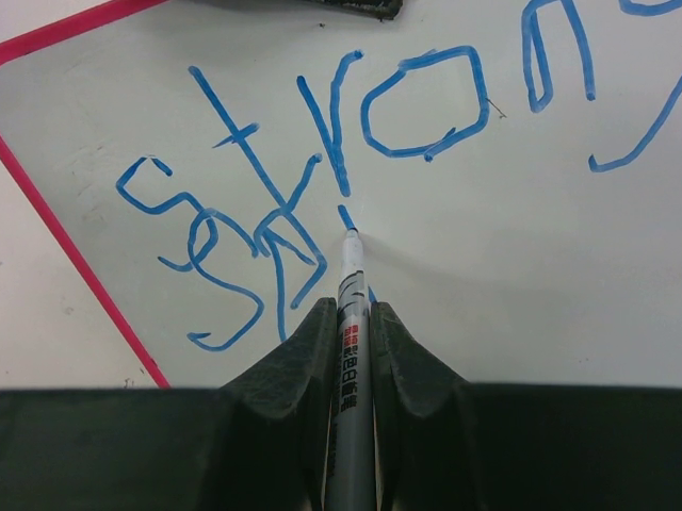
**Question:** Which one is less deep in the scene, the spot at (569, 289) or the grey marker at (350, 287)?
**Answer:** the grey marker at (350, 287)

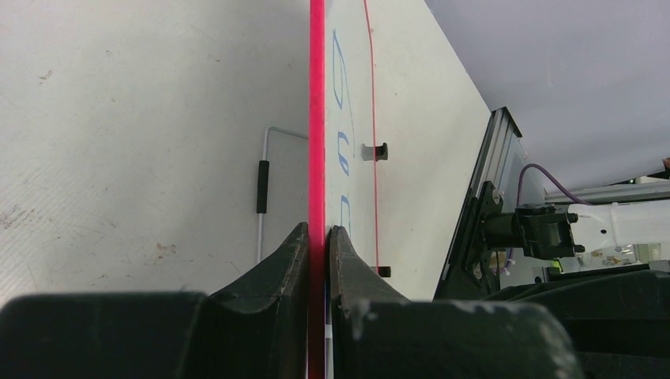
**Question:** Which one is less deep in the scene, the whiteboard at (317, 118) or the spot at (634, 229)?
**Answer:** the whiteboard at (317, 118)

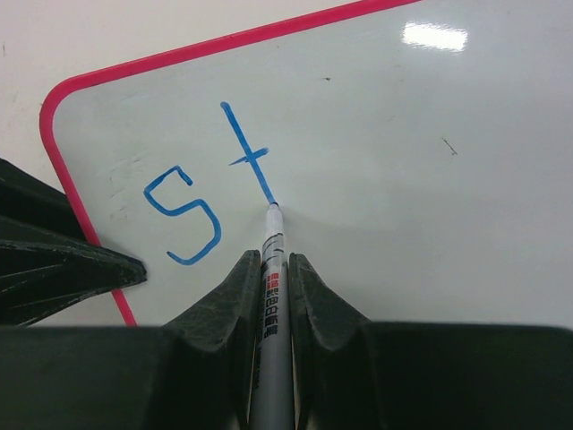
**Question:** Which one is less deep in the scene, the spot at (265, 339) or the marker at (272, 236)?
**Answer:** the spot at (265, 339)

